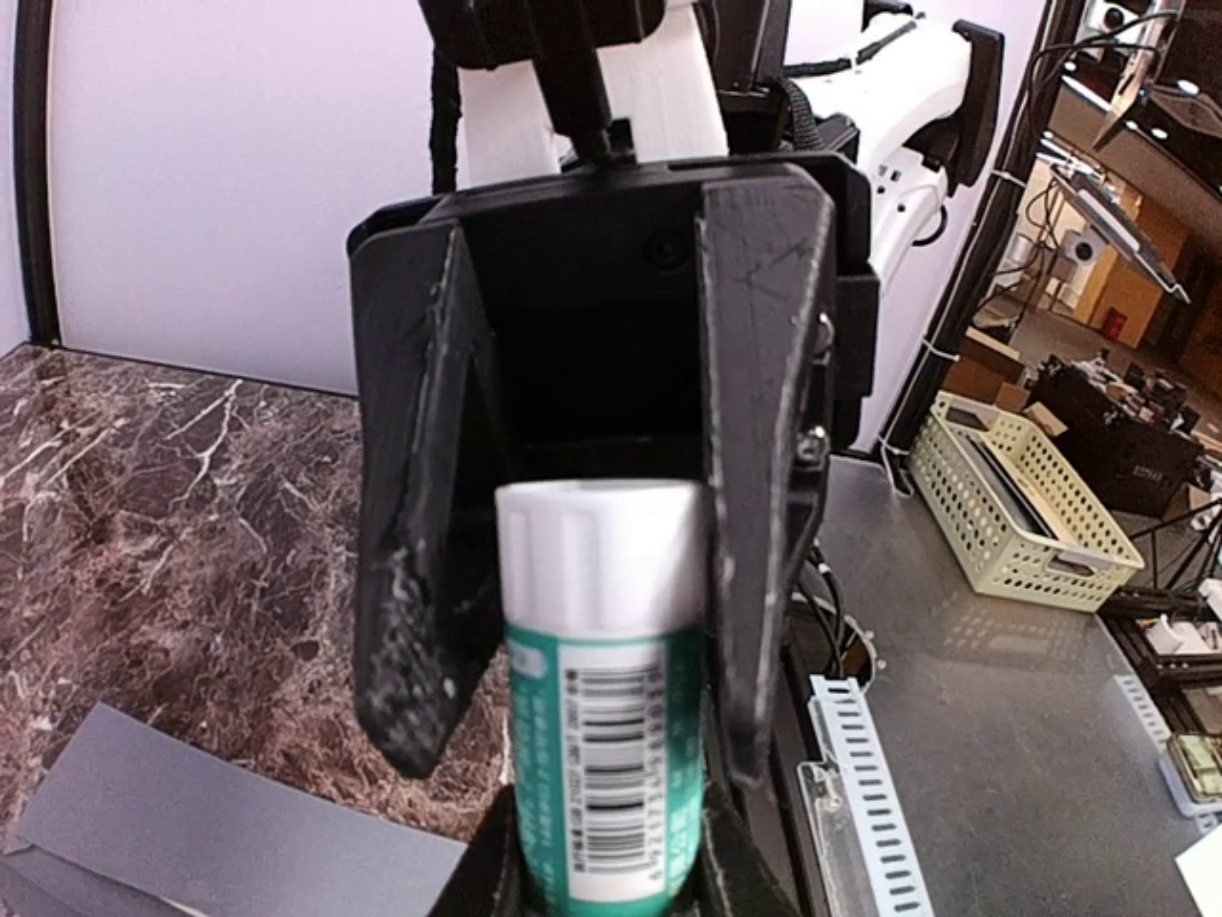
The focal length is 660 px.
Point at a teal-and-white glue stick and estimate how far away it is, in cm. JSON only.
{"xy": [604, 558], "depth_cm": 6.3}
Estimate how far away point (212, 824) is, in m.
0.245
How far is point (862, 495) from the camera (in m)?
0.645
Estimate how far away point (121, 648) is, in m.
0.307
